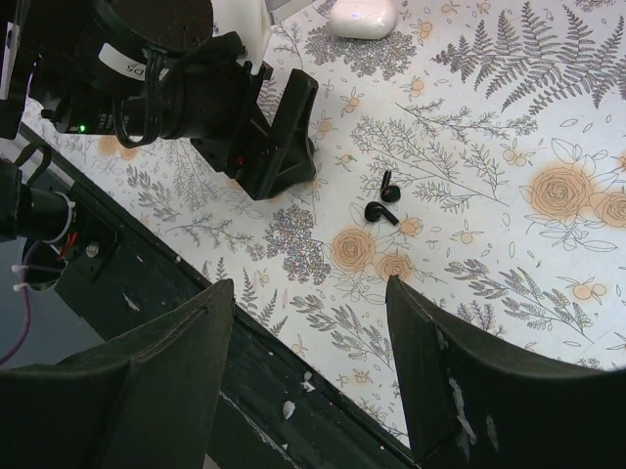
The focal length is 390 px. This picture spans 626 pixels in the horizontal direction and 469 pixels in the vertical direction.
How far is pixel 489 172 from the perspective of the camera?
0.318 m

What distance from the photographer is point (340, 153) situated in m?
0.371

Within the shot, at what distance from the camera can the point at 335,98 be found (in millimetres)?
383

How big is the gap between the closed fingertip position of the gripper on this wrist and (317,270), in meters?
0.210

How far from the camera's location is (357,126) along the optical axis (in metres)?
0.369

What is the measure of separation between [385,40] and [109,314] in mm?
424

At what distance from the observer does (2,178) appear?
0.386 meters

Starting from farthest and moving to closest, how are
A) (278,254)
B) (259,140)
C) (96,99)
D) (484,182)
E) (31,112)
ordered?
(31,112), (278,254), (484,182), (259,140), (96,99)

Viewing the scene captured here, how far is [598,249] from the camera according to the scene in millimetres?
281

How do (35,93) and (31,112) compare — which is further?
(31,112)

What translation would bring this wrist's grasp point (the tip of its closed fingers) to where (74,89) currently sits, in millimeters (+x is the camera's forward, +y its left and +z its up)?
(53, 126, 99)

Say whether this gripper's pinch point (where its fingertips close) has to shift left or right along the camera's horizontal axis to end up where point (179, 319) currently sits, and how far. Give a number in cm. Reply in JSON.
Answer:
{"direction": "left", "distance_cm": 3.4}

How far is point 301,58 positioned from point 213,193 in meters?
0.173

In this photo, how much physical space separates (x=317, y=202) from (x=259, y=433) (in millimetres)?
220

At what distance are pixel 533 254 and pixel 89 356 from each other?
30.8 cm

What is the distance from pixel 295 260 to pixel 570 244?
0.744 ft

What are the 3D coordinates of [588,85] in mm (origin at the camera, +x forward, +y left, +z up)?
(303, -219, 122)

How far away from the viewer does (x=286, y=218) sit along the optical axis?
38.0 centimetres

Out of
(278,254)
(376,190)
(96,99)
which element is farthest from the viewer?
(278,254)

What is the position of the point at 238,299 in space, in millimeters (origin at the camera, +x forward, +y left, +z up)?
(383, 75, -61)

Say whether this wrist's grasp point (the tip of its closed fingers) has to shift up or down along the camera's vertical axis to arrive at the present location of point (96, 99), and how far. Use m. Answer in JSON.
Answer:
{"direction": "up", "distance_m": 0.097}

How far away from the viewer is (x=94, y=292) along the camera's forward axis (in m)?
0.457

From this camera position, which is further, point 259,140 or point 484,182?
point 484,182

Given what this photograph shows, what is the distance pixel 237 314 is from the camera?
38.4 centimetres

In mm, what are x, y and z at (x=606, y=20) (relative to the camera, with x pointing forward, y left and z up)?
(306, -236, 176)

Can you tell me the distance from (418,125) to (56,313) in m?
0.477

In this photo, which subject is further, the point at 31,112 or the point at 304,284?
the point at 31,112
